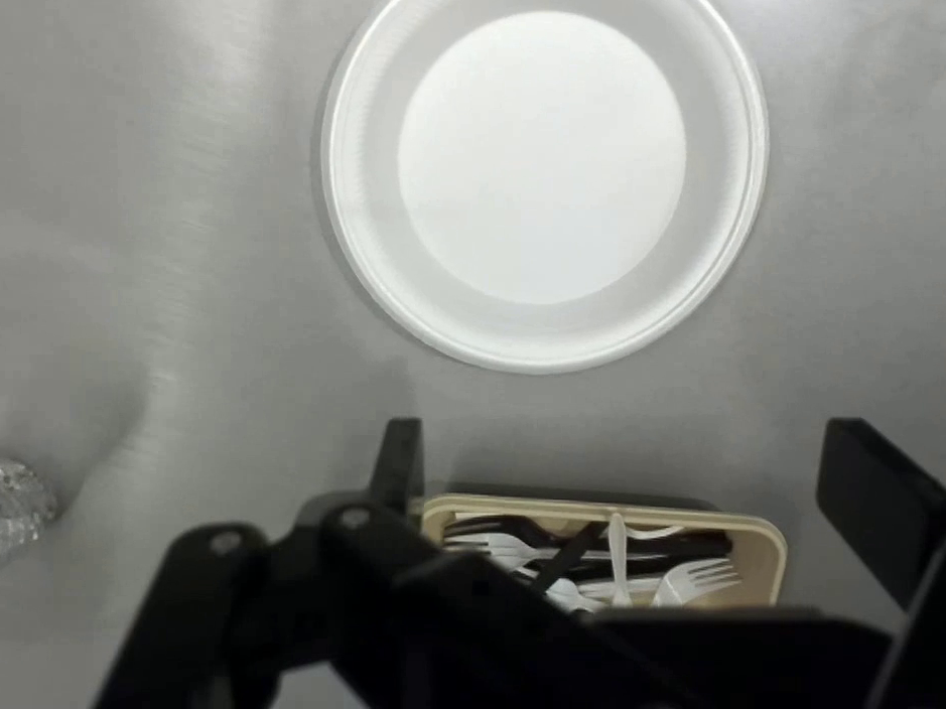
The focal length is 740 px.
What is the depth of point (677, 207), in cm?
40.1
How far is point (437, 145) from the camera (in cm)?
39.5
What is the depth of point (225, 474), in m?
0.471
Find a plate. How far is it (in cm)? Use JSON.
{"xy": [543, 154], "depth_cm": 39.6}
